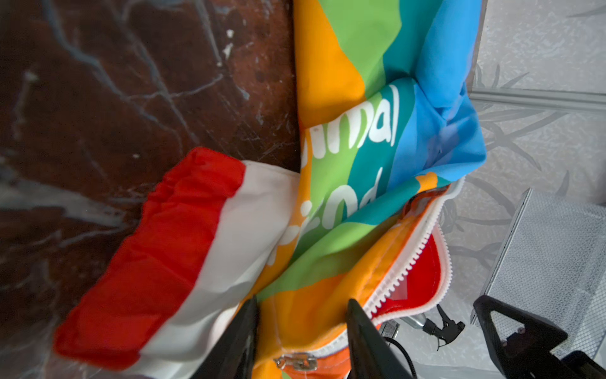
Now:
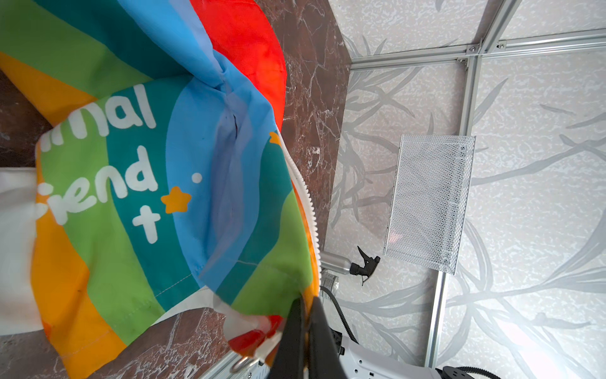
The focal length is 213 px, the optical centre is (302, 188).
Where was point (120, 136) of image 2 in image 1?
[369, 151]
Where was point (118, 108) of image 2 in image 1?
[381, 115]
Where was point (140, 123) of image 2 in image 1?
[389, 139]
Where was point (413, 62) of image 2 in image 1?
[554, 105]
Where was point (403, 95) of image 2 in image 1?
[530, 141]
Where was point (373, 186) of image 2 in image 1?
[463, 235]
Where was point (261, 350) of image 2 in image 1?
moved
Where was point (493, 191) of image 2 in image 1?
out of view
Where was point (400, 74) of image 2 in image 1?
[530, 116]
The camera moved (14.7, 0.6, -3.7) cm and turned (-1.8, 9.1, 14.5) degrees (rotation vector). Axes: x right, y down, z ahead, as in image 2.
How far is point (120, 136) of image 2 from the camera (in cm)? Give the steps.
Match in image 1: (369, 151)
Lens distortion: small
Corrected for the turn = (369, 151) rotated by (1.8, -9.1, -14.5) degrees = (322, 134)
Disparity in x = 322 − 120 = 202 px
Pixels from centre = 322 − 302 = 20 px
Depth = (focal length × move right − pixels from centre × move ahead) ÷ disparity = (213 × 14.7 − 20 × (-3.7)) ÷ 202 = (3131.1 − (-74)) ÷ 202 = 3205.1 ÷ 202 = 15.9 cm
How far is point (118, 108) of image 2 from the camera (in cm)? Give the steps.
Match in image 1: (381, 115)
Lens distortion: small
Corrected for the turn = (381, 115) rotated by (1.8, -9.1, -14.5) degrees = (325, 97)
Disparity in x = 325 − 118 = 207 px
Pixels from centre = 325 − 302 = 23 px
Depth = (focal length × move right − pixels from centre × move ahead) ÷ disparity = (213 × 14.7 − 23 × (-3.7)) ÷ 207 = (3131.1 − (-85.1)) ÷ 207 = 3216.2 ÷ 207 = 15.5 cm
